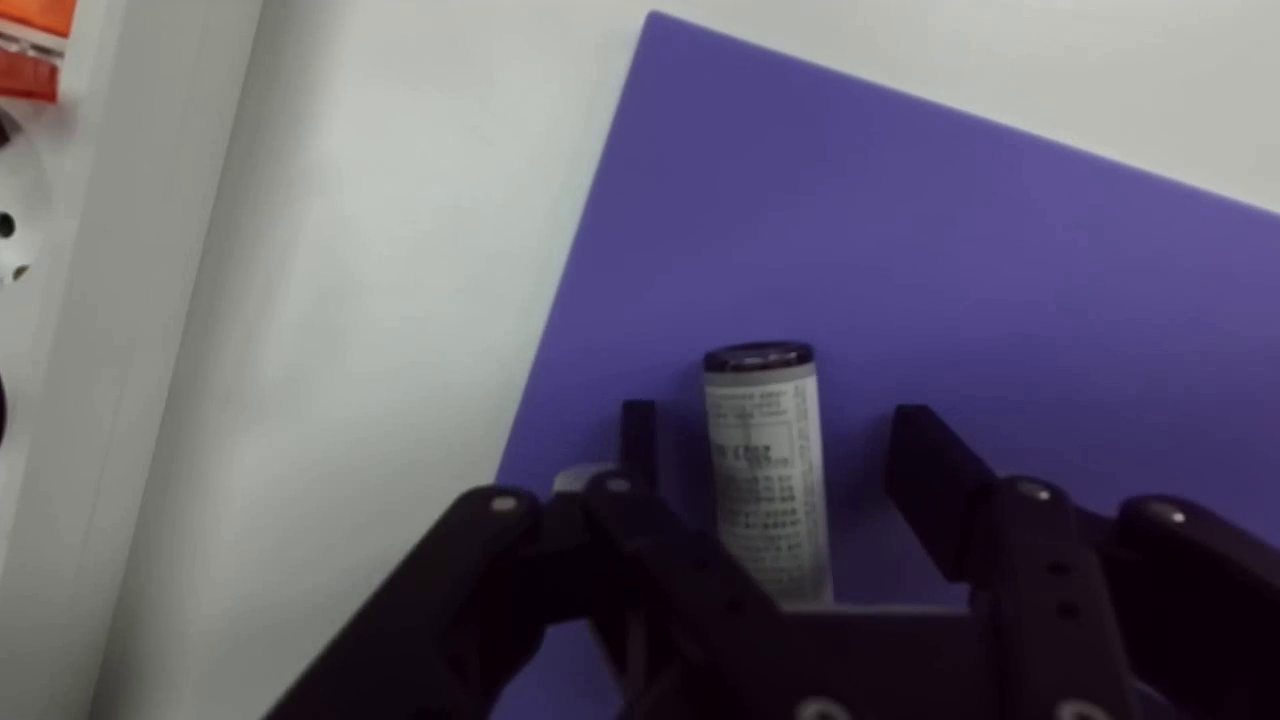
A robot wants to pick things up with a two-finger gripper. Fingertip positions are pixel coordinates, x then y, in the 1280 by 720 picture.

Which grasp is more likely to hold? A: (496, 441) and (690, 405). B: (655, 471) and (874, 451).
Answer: B

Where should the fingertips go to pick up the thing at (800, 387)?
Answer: [[662, 470], [867, 455]]

